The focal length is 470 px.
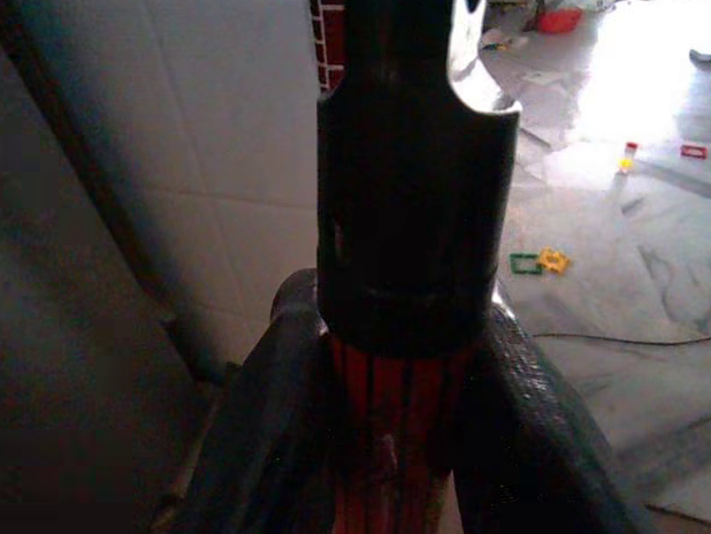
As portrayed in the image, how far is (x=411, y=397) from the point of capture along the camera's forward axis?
64 mm

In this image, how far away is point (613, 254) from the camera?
118.0 cm

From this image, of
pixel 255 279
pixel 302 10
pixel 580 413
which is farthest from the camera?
pixel 255 279

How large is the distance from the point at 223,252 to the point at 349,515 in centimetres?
59.6

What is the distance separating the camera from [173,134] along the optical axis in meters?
0.532

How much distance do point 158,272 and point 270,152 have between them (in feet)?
1.173

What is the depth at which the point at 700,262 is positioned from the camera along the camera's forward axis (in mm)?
1136

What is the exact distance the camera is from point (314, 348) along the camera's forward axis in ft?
0.220

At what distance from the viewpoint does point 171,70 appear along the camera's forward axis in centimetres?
47.4

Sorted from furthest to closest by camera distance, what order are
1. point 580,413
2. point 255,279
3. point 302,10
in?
point 255,279 → point 302,10 → point 580,413

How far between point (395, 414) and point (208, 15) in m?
0.453

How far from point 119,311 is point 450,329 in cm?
64.4

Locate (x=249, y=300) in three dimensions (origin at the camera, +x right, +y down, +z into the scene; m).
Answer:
(-0.160, 0.051, 0.709)

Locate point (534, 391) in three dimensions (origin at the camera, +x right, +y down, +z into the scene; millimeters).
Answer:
(23, 16, 61)

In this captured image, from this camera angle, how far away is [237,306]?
730 mm

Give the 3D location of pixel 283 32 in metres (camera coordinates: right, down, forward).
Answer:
(-0.062, -0.201, 0.402)

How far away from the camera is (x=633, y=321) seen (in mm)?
1021

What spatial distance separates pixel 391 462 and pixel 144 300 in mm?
663

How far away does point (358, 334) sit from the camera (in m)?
0.062

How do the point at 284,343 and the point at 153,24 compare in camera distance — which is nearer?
the point at 284,343

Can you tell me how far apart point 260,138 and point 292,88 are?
76 millimetres

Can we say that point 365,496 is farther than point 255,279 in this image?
No

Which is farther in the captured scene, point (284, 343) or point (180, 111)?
point (180, 111)
